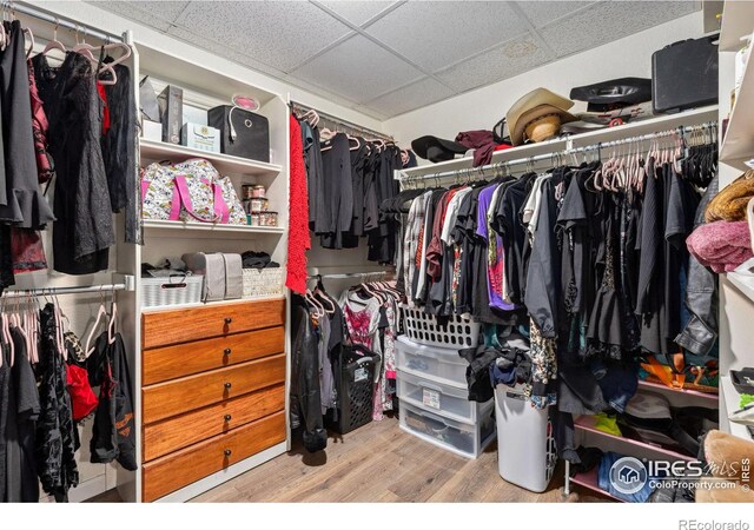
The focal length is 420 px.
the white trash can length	0.49 metres.
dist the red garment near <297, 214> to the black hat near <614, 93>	1.64 metres.
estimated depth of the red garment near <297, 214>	2.20 metres.
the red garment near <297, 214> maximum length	0.89 metres.
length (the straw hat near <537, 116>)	0.33 metres.
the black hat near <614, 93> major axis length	0.38 metres.
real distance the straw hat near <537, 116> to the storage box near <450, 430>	1.66 metres.
